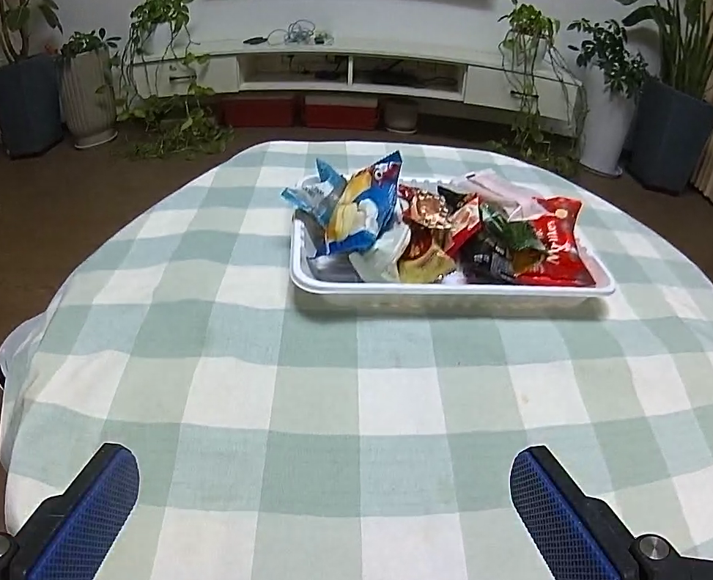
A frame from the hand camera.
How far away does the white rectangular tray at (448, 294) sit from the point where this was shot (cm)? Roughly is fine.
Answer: Approx. 35 centimeters
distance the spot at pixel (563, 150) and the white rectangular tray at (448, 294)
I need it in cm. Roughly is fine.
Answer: Approx. 205 centimeters
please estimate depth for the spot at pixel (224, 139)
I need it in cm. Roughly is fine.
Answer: Approx. 191 centimeters
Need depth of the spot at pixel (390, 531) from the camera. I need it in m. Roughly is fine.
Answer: Approx. 0.22 meters
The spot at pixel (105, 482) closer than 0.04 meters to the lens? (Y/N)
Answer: N
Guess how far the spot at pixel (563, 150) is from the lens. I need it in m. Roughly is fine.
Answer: Approx. 2.02 meters
